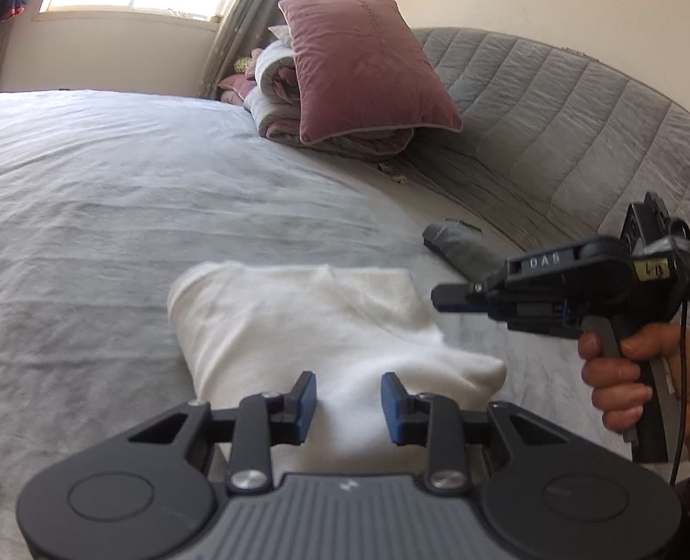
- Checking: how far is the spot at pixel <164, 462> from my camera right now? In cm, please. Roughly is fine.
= 6
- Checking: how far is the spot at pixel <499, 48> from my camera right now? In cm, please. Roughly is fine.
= 90
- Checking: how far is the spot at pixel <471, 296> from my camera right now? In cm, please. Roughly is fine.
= 23
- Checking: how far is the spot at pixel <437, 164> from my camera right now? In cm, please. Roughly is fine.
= 102
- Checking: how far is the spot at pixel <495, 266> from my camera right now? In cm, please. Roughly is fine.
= 48
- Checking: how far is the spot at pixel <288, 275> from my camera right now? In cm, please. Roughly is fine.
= 22
